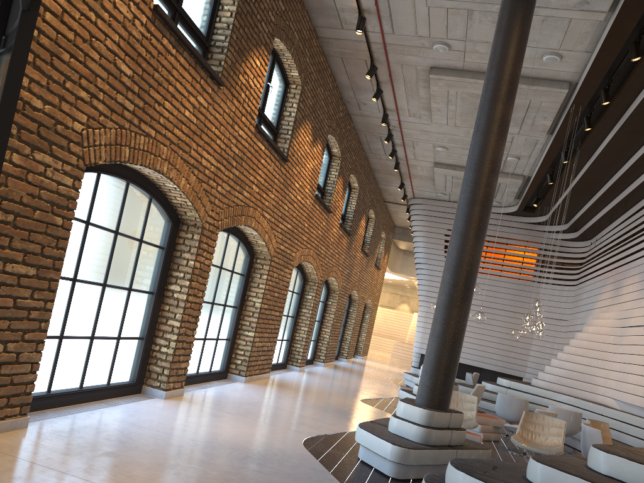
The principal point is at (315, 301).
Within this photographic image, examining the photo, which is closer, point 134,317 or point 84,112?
point 84,112

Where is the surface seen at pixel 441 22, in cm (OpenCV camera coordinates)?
(190, -421, 836)

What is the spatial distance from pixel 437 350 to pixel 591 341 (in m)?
7.72

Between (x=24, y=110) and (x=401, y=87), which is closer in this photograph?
(x=24, y=110)

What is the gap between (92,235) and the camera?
5.48 metres

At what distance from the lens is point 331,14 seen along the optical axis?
8825 millimetres

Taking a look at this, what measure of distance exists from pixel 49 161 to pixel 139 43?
1546mm

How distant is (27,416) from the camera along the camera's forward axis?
458 centimetres

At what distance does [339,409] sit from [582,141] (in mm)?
7553

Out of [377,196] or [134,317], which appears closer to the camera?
[134,317]

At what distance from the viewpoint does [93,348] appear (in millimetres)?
5885

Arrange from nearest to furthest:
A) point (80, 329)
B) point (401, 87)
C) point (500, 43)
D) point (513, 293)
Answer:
1. point (80, 329)
2. point (500, 43)
3. point (401, 87)
4. point (513, 293)

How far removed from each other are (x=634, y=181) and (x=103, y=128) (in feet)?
35.9

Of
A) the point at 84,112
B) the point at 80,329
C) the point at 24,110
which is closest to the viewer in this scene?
the point at 24,110

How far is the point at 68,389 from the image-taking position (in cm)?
563

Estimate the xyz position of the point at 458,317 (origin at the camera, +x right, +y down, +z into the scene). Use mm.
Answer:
(1553, 178, 6011)

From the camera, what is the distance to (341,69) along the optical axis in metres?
10.7

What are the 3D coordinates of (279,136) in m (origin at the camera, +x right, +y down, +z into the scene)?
(-0.61, -2.80, 9.41)

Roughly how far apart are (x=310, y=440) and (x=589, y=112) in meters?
7.98

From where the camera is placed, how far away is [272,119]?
917cm

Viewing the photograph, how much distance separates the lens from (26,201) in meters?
4.09

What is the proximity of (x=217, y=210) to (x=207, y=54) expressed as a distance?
6.13 feet

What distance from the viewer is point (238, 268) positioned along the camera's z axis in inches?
367
